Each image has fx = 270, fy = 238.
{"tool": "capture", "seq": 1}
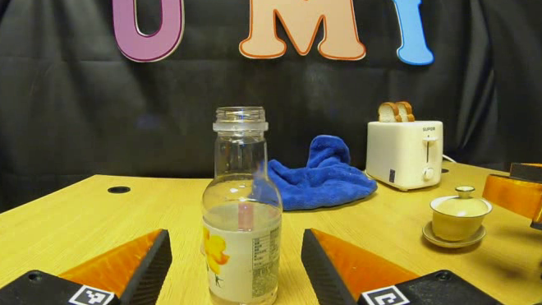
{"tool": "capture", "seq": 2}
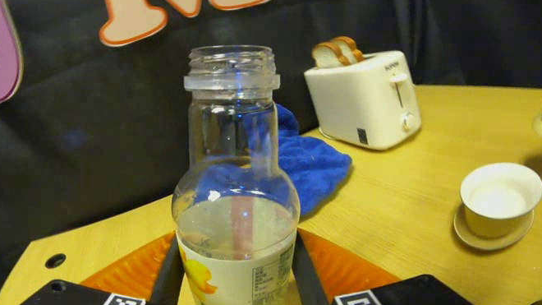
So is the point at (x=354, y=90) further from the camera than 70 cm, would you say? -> No.
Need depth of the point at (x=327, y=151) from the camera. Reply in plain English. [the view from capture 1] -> The camera sees the point at (x=327, y=151) at a depth of 64.4 cm.
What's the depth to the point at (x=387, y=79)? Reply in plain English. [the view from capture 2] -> The point at (x=387, y=79) is at a depth of 35.7 cm.
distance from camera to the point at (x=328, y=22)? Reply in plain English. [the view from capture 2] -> The scene depth at the point at (x=328, y=22) is 51.2 cm.
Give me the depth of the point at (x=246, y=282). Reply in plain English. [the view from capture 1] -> The point at (x=246, y=282) lies at roughly 17.1 cm from the camera.
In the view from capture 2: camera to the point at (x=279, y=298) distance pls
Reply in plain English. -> Seen from the camera, the point at (x=279, y=298) lies at a depth of 12.5 cm.
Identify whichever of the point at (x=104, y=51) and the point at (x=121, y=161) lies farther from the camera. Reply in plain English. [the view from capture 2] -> Comparing how far the point at (x=104, y=51) and the point at (x=121, y=161) are from the camera, the farther is the point at (x=121, y=161).
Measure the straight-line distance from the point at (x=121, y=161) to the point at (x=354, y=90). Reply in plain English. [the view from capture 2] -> A straight line from the point at (x=121, y=161) to the point at (x=354, y=90) would be 41.7 cm long.
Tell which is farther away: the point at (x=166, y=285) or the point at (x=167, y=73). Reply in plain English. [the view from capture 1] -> As for the point at (x=166, y=285) and the point at (x=167, y=73), the farther away is the point at (x=167, y=73).
